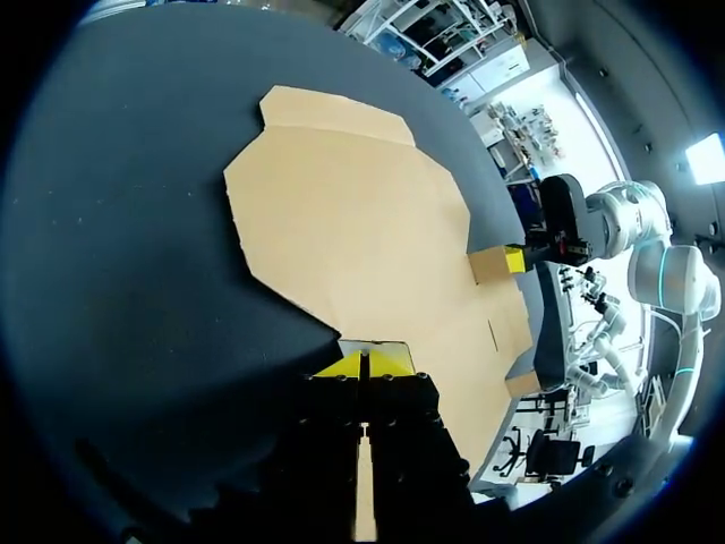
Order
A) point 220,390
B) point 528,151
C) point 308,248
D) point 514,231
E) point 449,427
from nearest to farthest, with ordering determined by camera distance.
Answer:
point 220,390
point 308,248
point 449,427
point 514,231
point 528,151

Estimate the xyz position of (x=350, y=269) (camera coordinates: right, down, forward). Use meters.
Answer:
(-0.009, 0.002, 0.143)

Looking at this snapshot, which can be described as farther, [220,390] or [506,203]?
[506,203]

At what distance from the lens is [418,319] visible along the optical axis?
171 millimetres

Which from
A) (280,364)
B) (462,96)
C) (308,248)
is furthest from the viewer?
(462,96)

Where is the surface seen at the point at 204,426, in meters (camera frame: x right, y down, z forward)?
(-0.070, 0.070, 0.069)

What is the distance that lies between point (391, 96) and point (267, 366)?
13.42 inches

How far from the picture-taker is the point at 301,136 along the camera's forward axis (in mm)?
147

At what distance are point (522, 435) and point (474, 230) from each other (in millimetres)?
3400

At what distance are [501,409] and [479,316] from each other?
0.133 m

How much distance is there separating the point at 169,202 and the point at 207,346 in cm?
7.1

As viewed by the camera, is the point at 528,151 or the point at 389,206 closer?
the point at 389,206

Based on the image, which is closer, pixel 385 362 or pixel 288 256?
pixel 385 362

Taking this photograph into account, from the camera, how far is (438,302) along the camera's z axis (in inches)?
7.60

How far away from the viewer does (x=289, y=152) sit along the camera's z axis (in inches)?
5.36

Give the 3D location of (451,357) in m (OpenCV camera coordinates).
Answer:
(0.074, 0.078, 0.185)

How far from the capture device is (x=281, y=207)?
123 millimetres

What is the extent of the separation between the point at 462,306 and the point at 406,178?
13.5 centimetres

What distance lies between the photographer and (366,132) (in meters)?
0.199

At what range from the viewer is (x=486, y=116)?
278.0 cm

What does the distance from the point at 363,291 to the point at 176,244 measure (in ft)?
0.352

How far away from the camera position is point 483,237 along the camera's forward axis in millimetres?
309

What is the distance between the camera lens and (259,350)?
9.8 centimetres
